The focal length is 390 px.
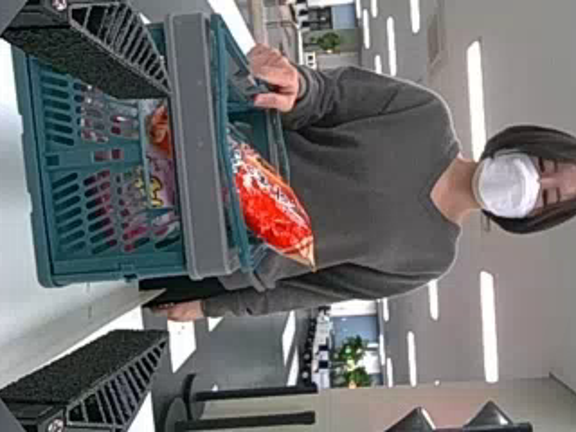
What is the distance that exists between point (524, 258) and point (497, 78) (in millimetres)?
1658

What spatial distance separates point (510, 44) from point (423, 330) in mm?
5532

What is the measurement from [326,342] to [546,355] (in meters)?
8.138

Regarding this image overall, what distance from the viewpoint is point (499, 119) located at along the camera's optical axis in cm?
345.5

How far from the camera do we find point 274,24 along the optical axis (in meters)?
6.853

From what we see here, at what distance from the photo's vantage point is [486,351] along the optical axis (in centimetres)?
401.2

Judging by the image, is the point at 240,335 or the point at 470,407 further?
the point at 240,335

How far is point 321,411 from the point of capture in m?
2.765

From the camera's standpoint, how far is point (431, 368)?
6763 mm

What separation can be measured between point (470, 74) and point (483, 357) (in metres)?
3.137

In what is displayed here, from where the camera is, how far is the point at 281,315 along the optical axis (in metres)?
6.967

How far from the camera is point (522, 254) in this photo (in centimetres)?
319.0

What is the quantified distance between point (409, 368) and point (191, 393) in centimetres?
703.9

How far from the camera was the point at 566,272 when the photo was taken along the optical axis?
258.3cm

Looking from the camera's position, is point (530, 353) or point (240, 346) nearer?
point (530, 353)

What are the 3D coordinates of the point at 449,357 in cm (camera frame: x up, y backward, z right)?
(-211.0, -563.1, 240.0)

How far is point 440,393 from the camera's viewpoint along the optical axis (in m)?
2.805

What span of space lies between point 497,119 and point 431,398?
252.2 centimetres

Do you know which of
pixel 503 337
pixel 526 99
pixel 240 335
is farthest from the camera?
pixel 240 335

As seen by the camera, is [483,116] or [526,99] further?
[483,116]

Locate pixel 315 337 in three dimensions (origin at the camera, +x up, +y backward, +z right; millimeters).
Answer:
(-3382, -10837, 789)

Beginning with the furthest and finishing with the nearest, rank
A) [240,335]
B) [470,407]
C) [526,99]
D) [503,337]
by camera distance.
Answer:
[240,335], [503,337], [526,99], [470,407]

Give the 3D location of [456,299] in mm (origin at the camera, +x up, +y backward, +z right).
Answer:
(-1140, -5134, 2287)
